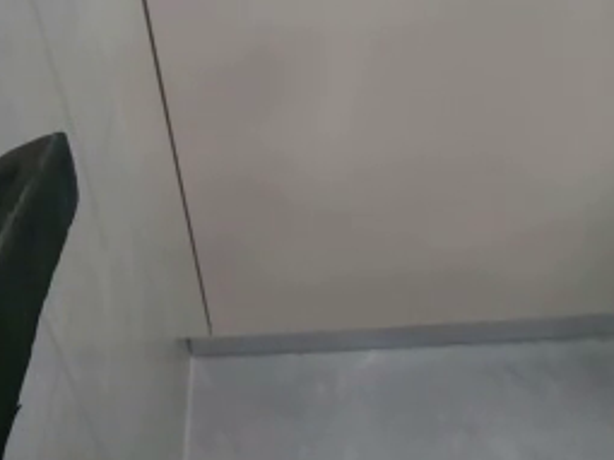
Depth to pixel (275,319), please. No need to be exact. Answer in a sentence. Its depth is about 76 cm.
Are the camera and the grey floor near (506,449) less than 120 cm apart? (yes/no) Yes
Length of the straight line joining the grey floor near (506,449) and the cabinet door near (434,39)? No need to be exact. Tell me briefly. Somewhere around 43 cm.
At what distance from the camera does the cabinet door near (434,39) appear? No need to be exact. Tell me briefly. About 53 cm.
Range to pixel (143,73)? No need to be exact. Tell me briefly. About 53 cm from the camera.
How far from the camera would you say pixel (364,172) is? No need to be exact. Tell me briefly. Around 61 cm.
Pixel (494,169) is how far from the camera? No need to be exact. Answer in a sentence. I'd say 62 cm.
For this image, determine the depth of pixel (203,143). No need to be exact. Tell me briefly. About 58 cm from the camera.
